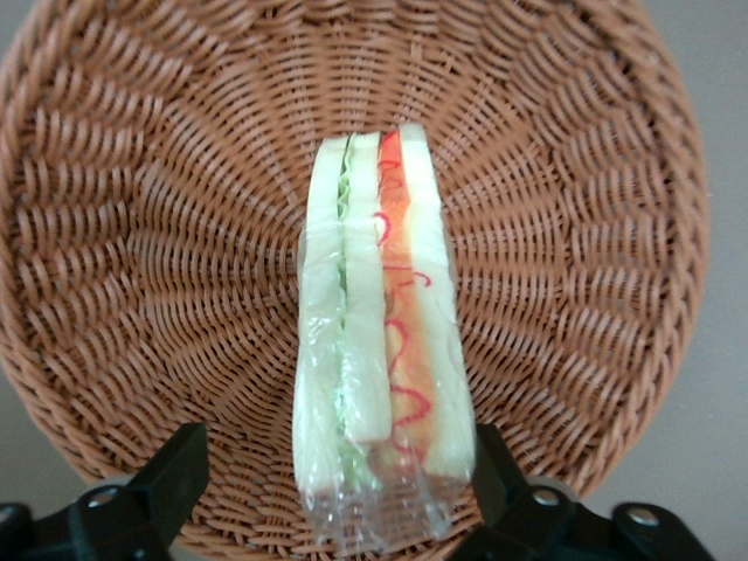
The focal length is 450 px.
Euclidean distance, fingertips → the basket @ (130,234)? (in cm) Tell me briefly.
Distance from the fingertips to the basket @ (130,234): 15.1 centimetres.

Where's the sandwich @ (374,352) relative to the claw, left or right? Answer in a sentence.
Relative to the end effector, the sandwich @ (374,352) falls on the right.

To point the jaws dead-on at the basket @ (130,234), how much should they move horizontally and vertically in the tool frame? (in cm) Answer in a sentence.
To line the gripper up with the basket @ (130,234) in its own frame, it should move 11.2 centimetres left and 6.7 centimetres up.

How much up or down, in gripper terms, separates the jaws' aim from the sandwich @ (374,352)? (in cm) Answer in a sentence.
In the end effector frame, the vertical misalignment between the approach axis and the sandwich @ (374,352) is 3.8 centimetres up.

